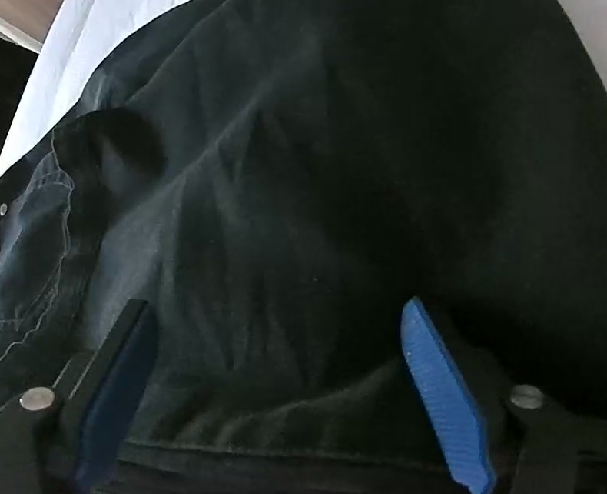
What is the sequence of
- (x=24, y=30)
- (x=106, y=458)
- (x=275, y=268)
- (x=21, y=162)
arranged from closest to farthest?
(x=106, y=458) < (x=275, y=268) < (x=21, y=162) < (x=24, y=30)

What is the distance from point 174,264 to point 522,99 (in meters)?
0.13

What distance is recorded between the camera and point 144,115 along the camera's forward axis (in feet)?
0.73

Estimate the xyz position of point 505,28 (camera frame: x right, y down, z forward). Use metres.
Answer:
(0.069, -0.070, 0.135)

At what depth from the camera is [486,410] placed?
0.08 meters

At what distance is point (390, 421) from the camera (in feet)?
0.39

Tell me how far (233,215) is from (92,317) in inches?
3.74

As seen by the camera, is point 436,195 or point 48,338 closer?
point 436,195

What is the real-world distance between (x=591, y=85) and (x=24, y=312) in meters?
0.29

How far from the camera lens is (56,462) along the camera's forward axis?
6.8 centimetres

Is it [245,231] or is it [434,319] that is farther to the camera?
[245,231]

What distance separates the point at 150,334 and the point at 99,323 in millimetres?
98

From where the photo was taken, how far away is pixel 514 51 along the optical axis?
0.13m

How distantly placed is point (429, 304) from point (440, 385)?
0.03 meters

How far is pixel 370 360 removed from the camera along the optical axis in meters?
0.13

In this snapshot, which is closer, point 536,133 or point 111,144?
point 536,133

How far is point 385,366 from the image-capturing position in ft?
0.42

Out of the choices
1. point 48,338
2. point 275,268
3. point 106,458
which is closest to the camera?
point 106,458

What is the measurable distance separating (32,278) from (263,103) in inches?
7.05

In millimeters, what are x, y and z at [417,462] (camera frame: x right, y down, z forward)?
(29, 55, 108)

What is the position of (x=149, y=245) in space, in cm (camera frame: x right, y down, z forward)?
(-6.4, 0.1, 19.0)

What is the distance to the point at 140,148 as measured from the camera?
220 mm

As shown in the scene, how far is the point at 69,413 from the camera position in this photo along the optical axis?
0.252 feet
